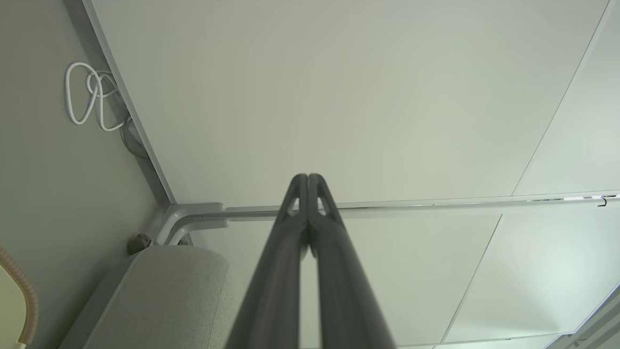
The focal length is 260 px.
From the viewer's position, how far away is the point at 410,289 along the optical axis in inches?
47.02

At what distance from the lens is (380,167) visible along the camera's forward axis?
81.1 cm

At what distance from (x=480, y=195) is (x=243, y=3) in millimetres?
925

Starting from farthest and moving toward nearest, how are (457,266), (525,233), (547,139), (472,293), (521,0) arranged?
1. (472,293)
2. (457,266)
3. (525,233)
4. (547,139)
5. (521,0)

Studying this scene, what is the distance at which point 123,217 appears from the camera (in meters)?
0.747

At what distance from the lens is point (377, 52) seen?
609 mm

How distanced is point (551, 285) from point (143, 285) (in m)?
1.648

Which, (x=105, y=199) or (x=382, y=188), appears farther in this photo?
(x=382, y=188)

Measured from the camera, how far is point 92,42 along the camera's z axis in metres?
0.633

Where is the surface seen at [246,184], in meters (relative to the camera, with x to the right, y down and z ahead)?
(-0.205, 0.031, 0.850)

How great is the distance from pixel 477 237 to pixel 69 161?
128.5 centimetres

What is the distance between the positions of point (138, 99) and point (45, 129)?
0.209 meters

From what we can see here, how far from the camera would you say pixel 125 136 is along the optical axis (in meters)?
0.755

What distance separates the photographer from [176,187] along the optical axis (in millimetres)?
856

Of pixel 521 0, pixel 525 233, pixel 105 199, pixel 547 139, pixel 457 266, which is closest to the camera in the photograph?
pixel 521 0

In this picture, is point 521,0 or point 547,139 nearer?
point 521,0

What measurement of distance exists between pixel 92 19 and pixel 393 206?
3.193 ft

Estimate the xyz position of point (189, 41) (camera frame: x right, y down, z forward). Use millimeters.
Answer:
(-282, -310, 591)

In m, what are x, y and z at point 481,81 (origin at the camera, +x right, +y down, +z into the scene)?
(0.446, -0.242, 0.648)

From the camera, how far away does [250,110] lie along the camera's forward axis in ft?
2.279

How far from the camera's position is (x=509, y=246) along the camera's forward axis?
3.305ft

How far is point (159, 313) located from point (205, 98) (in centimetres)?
49.8
